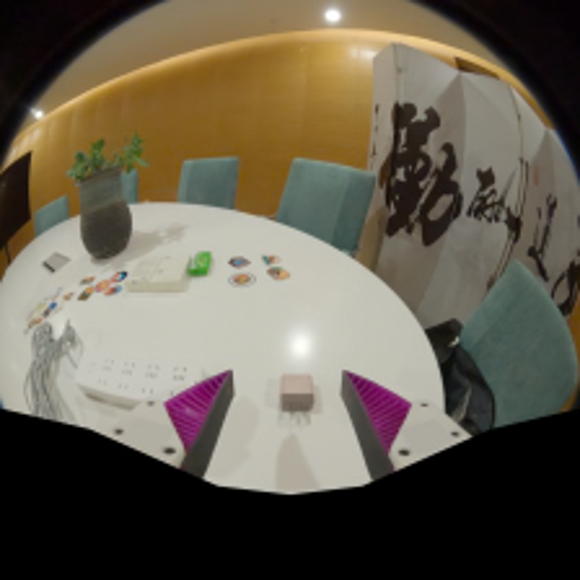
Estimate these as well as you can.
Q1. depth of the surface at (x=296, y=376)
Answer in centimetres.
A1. 28 cm.

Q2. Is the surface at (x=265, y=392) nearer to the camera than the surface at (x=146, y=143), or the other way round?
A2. The surface at (x=265, y=392).

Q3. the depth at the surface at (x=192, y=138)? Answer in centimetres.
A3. 218 cm.

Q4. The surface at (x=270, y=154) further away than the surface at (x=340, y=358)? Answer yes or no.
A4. Yes.

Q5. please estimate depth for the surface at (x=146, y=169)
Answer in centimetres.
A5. 226 cm.

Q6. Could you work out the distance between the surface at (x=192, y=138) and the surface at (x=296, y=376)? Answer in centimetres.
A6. 303 cm.

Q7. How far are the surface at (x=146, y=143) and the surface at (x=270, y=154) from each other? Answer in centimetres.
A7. 175 cm.

